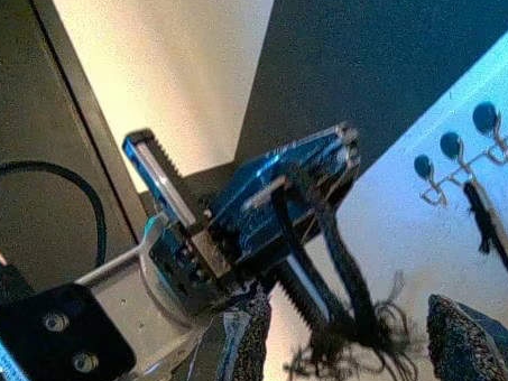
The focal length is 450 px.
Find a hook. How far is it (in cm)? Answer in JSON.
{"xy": [487, 117], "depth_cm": 29.5}
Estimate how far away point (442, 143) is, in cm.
33.9
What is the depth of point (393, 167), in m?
0.40
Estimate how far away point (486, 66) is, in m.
0.28
